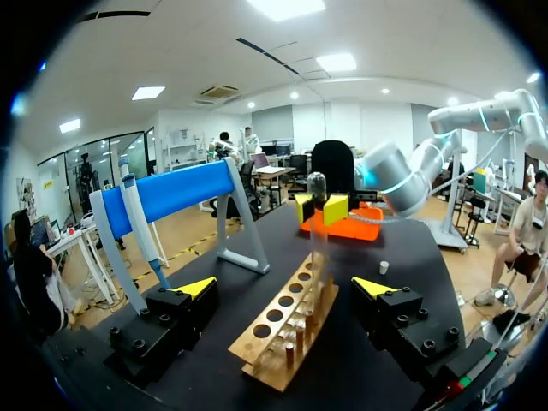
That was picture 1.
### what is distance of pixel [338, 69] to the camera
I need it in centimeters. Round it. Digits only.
252

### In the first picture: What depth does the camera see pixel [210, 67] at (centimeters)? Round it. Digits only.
206

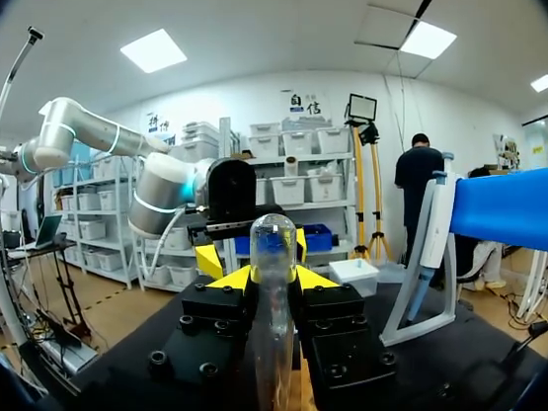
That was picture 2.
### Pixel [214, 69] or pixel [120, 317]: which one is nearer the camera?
pixel [120, 317]

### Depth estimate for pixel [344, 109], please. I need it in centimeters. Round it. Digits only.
223

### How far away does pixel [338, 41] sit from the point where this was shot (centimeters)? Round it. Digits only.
165

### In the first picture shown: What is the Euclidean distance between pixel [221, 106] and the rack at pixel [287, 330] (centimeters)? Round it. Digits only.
538

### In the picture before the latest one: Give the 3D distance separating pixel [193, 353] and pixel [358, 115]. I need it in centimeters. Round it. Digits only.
539

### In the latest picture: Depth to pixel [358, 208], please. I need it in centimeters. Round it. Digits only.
166

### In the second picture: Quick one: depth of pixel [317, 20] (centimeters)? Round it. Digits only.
134

